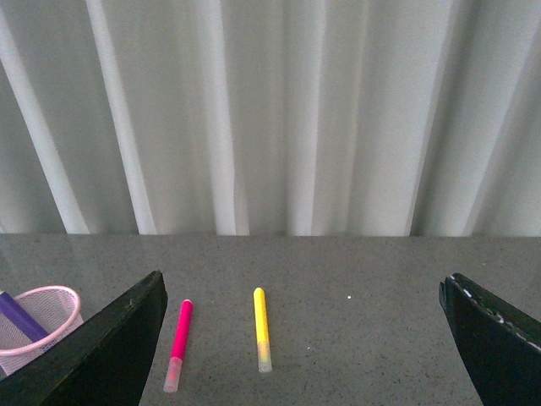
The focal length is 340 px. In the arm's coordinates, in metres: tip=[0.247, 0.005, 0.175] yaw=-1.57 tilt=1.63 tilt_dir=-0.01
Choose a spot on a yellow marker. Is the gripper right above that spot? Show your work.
Yellow marker: pixel (262, 329)
Going straight down, the gripper lands: below the picture
Offset right in the picture ≈ -0.027 m
Offset up in the picture ≈ 0.237 m
Picture right, in the arm's axes = (cos(yaw), sin(yaw)) = (cos(-1.57), sin(-1.57)) = (0.001, -1.000)
Picture up, in the arm's axes = (-sin(yaw), cos(yaw)) = (1.000, 0.001)
Move = offset right × picture right + offset up × picture up = -0.027 × (0.001, -1.000) + 0.237 × (1.000, 0.001) = (0.237, 0.027) m
Goal = tip + move = (0.247, 0.005) + (0.237, 0.027) = (0.484, 0.032) m
Distance to move = √(0.237² + 0.027²) = 0.239 m
Lined up (within 0.02 m)? 0.239 ≥ 0.02, so no
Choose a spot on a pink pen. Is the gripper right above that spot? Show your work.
Pink pen: pixel (183, 327)
Going straight down, the gripper lands: below the picture
Offset right in the picture ≈ -0.130 m
Offset up in the picture ≈ 0.240 m
Picture right, in the arm's axes = (cos(yaw), sin(yaw)) = (cos(-1.57), sin(-1.57)) = (0.001, -1.000)
Picture up, in the arm's axes = (-sin(yaw), cos(yaw)) = (1.000, 0.001)
Move = offset right × picture right + offset up × picture up = -0.130 × (0.001, -1.000) + 0.240 × (1.000, 0.001) = (0.240, 0.130) m
Goal = tip + move = (0.247, 0.005) + (0.240, 0.130) = (0.487, 0.135) m
Distance to move = √(0.240² + 0.130²) = 0.273 m
Lined up (within 0.02 m)? 0.273 ≥ 0.02, so no
